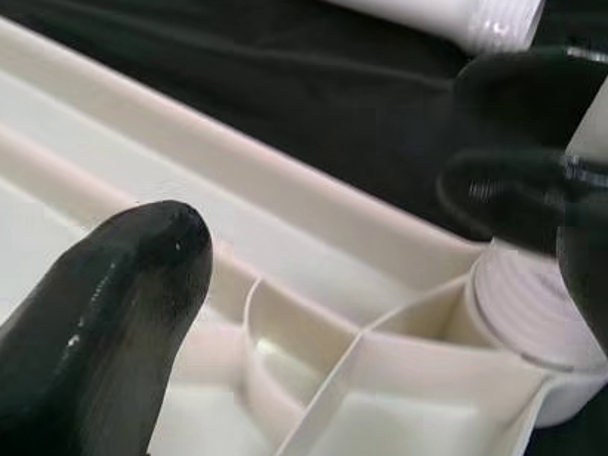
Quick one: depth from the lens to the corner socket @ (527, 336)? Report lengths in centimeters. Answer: The camera is 17.3 cm from the corner socket @ (527, 336).
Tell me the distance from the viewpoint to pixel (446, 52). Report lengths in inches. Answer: Approximately 13.4 in.
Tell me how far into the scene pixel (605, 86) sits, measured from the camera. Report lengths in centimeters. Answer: The depth is 12.6 cm.
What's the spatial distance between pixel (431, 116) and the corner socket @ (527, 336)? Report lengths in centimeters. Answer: 14.7 cm
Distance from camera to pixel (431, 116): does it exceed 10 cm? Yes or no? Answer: yes
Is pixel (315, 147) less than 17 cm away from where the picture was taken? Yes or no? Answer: no
